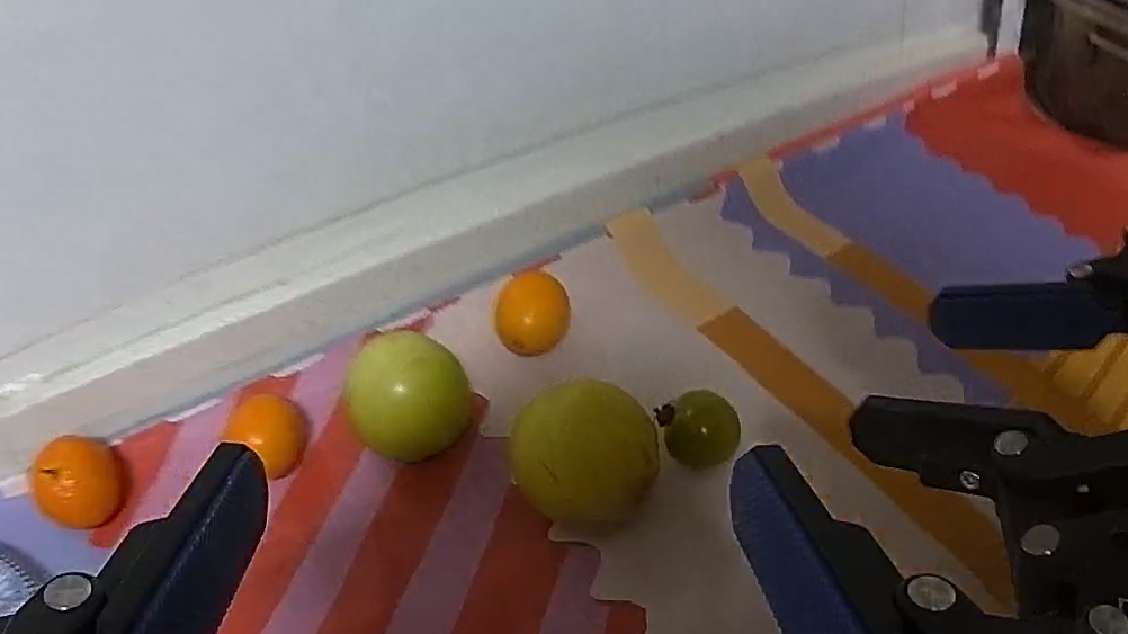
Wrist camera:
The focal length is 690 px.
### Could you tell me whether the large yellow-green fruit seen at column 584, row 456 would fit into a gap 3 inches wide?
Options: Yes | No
Yes

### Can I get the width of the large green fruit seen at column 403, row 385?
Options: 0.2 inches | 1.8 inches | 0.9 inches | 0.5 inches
1.8 inches

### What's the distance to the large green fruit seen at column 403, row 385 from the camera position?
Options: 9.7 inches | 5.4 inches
9.7 inches

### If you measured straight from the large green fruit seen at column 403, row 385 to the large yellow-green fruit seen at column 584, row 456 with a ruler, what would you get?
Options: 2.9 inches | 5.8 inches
2.9 inches

